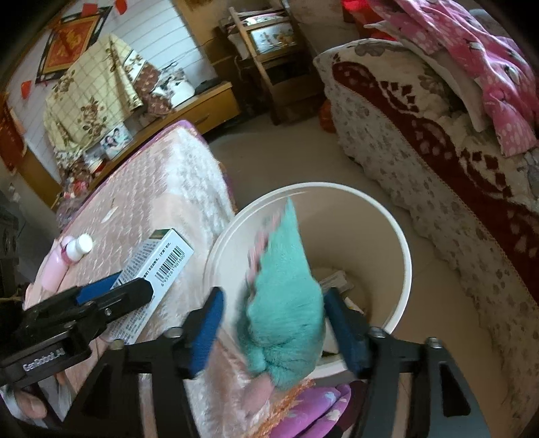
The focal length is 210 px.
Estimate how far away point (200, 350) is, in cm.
7.2
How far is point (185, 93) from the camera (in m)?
1.19
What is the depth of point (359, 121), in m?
0.53
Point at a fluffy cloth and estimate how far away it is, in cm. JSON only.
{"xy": [279, 327], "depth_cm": 9.0}
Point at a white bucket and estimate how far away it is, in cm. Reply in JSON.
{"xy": [347, 231], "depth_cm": 33.7}
